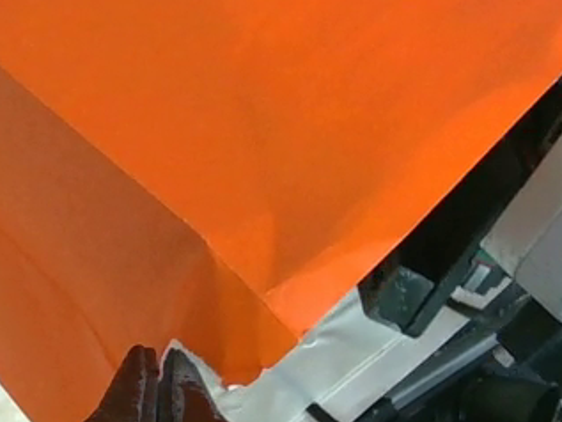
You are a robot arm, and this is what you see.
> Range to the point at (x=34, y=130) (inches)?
About 5.8 inches from the camera.
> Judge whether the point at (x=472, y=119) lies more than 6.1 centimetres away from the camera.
Yep
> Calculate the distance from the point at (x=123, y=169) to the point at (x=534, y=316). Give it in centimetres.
Best guess: 9.0 centimetres.
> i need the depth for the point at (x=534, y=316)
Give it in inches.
Depth: 6.5 inches.
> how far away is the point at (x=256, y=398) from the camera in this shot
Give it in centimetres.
46.0 centimetres.
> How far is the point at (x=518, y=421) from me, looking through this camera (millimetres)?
The depth is 548 millimetres.
